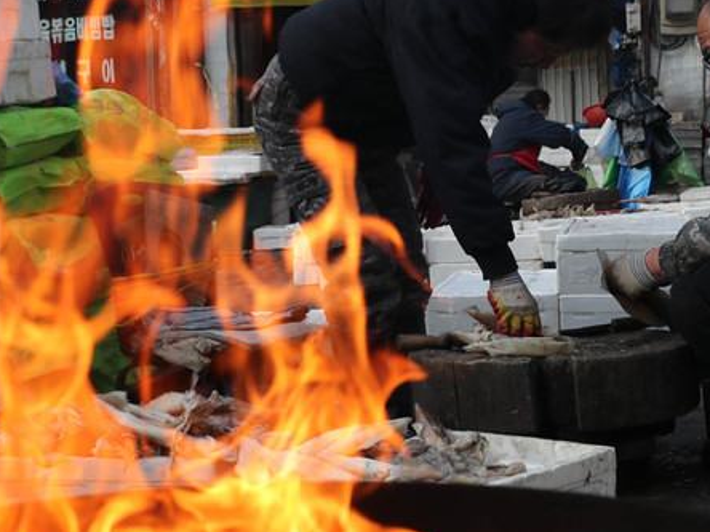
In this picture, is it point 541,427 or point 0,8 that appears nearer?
point 541,427

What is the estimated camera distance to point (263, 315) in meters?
5.82

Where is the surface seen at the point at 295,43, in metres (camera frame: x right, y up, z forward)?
(-0.23, 0.85, 5.10)

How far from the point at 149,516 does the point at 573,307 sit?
388 centimetres

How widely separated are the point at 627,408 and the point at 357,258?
55.4 inches

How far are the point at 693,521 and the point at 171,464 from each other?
212 cm

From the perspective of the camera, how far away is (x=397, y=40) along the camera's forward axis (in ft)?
15.0

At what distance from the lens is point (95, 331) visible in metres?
5.25

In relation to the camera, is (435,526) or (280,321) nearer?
(435,526)

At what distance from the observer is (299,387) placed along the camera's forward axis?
4.68 m

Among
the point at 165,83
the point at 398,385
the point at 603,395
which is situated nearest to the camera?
the point at 603,395

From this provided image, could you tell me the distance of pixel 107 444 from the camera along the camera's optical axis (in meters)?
4.12

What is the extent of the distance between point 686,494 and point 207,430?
62.2 inches

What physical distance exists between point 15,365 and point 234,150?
5079 mm

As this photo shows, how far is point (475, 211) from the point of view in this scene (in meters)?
4.39

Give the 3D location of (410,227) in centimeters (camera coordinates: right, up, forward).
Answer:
(22, 16, 540)

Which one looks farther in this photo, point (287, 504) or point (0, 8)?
point (0, 8)

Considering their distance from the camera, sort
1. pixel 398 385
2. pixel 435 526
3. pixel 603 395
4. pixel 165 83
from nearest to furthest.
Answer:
pixel 435 526, pixel 603 395, pixel 398 385, pixel 165 83

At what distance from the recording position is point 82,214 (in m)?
5.49

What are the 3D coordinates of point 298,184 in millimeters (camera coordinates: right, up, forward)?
(-225, 324, 5313)

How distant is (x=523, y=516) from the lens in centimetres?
217

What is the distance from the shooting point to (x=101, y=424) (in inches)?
168

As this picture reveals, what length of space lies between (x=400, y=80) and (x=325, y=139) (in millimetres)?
774
